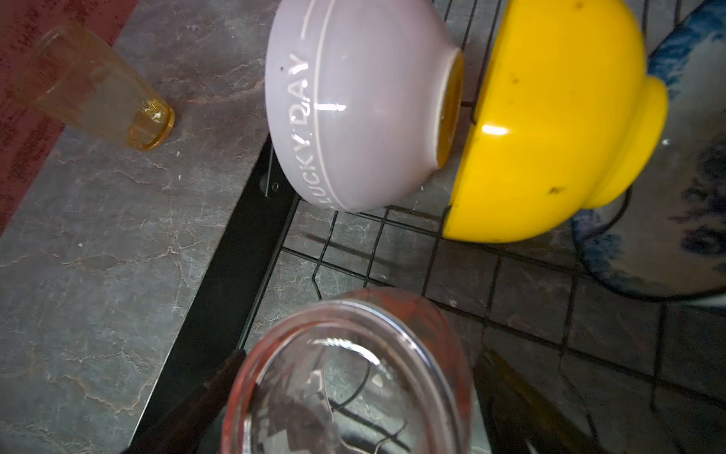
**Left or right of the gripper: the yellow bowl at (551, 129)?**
Right

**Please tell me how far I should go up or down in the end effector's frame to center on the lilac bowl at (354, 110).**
Up by 3.1in

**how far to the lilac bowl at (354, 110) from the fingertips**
3.5in

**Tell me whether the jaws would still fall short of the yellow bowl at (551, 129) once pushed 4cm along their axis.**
No

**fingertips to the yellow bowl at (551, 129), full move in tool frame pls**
Right by 2.3in / up by 3.0in / forward by 0.7in

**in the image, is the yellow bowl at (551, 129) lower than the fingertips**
No

